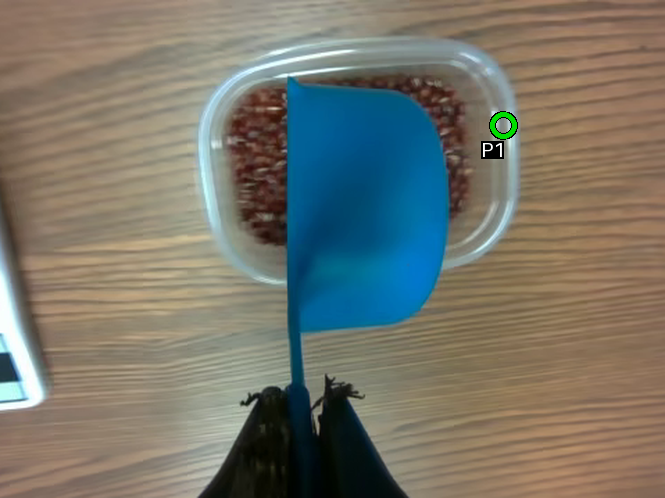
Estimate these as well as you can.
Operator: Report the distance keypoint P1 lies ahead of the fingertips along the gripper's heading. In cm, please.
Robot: Roughly 16.0 cm
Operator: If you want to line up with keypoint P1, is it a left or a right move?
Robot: Right
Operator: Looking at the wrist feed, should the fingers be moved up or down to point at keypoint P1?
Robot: Up
